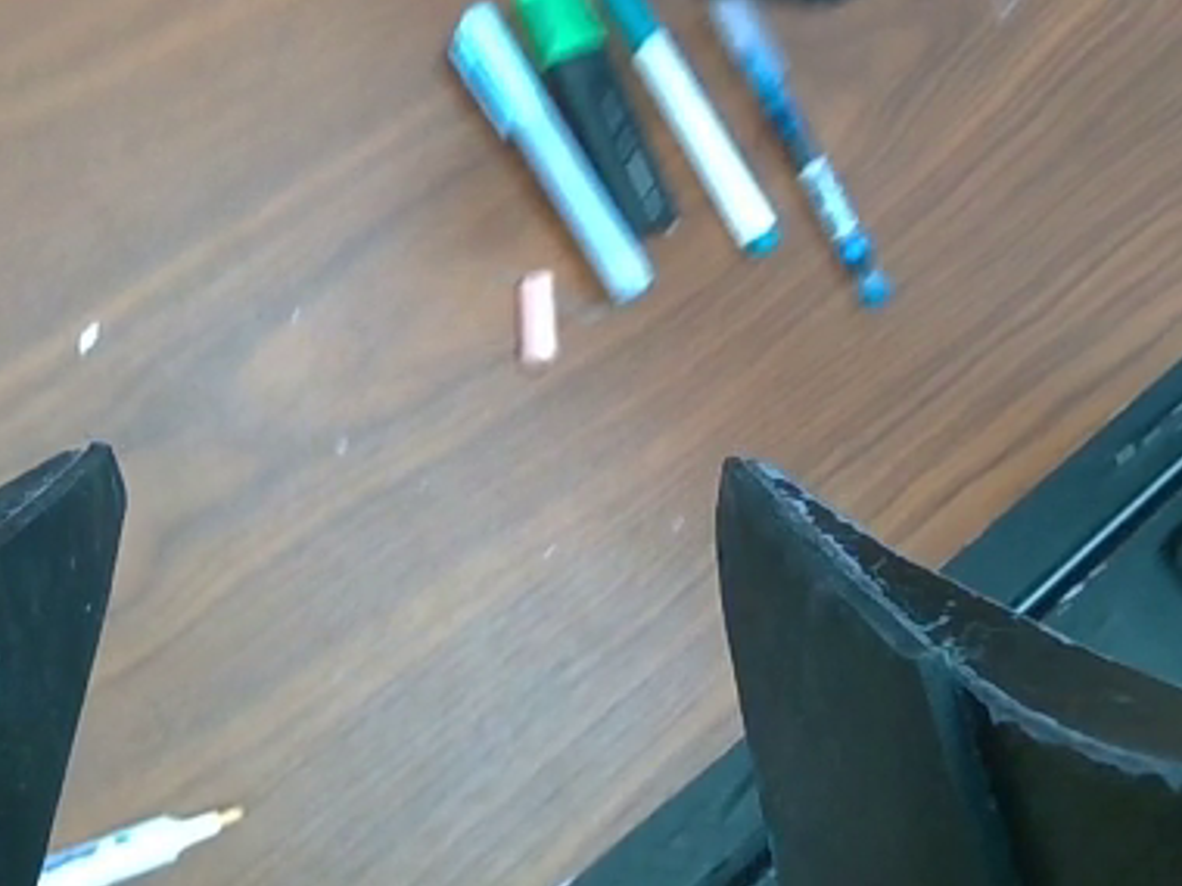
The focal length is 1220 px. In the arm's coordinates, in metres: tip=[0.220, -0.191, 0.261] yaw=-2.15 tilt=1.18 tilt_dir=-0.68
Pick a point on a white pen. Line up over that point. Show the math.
White pen: pixel (483, 51)
Spot straight below the gripper: (241, 607)
Gap right in the picture ~ 0.072 m
Gap up in the picture ~ 0.193 m
Picture right, in the arm's axes = (cos(yaw), sin(yaw)) = (cos(-2.15), sin(-2.15)) = (-0.547, -0.837)
Picture up, in the arm's axes = (-sin(yaw), cos(yaw)) = (0.837, -0.547)
Move = gap right * picture right + gap up * picture up = 0.072 * (-0.547, -0.837) + 0.193 * (0.837, -0.547) = (0.122, -0.166) m
New position = tip + move = (0.220, -0.191) + (0.122, -0.166) = (0.342, -0.357) m
Length of the move = sqrt(0.122**2 + (-0.166)**2) = 0.206 m
Lined up before moving (within 0.02 m)? 0.206 >= 0.02, so no
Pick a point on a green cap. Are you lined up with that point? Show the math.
Green cap: pixel (555, 4)
Spot straight below the gripper: (241, 607)
Gap right in the picture ~ 0.100 m
Gap up in the picture ~ 0.217 m
Picture right, in the arm's axes = (cos(yaw), sin(yaw)) = (cos(-2.15), sin(-2.15)) = (-0.547, -0.837)
Picture up, in the arm's axes = (-sin(yaw), cos(yaw)) = (0.837, -0.547)
Move = gap right * picture right + gap up * picture up = 0.100 * (-0.547, -0.837) + 0.217 * (0.837, -0.547) = (0.127, -0.202) m
New position = tip + move = (0.220, -0.191) + (0.127, -0.202) = (0.347, -0.393) m
Length of the move = sqrt(0.127**2 + (-0.202)**2) = 0.239 m
Lined up (within 0.02 m)? 0.239 >= 0.02, so no
